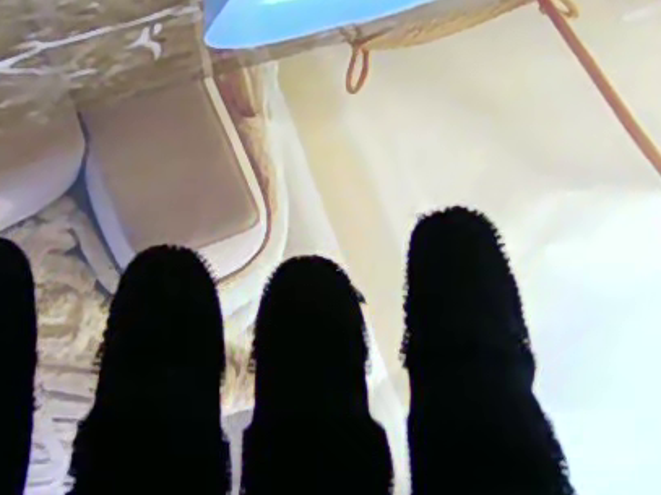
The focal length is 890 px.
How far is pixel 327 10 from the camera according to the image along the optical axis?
0.377 metres

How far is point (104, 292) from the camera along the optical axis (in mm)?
550

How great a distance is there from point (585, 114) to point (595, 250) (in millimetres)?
108

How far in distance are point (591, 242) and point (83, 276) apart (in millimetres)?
378

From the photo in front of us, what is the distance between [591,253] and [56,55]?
1.447ft

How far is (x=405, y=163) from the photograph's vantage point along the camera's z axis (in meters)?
0.658

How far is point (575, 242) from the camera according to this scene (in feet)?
2.239

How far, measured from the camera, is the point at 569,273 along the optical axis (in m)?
0.676

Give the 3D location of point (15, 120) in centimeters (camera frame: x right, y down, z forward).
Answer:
(-18.8, -7.6, 52.0)

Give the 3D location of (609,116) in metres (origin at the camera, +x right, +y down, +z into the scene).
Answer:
(0.217, -0.102, 0.711)

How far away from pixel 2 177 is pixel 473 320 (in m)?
0.481

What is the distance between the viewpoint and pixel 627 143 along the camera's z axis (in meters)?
0.711

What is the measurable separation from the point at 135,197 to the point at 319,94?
0.158 m

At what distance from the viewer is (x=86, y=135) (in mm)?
573

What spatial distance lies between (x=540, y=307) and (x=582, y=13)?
0.240 m

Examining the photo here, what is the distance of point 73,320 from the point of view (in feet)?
1.774

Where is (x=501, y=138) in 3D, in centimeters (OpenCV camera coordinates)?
(12.7, -8.2, 68.2)

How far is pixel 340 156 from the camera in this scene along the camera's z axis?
64.6cm
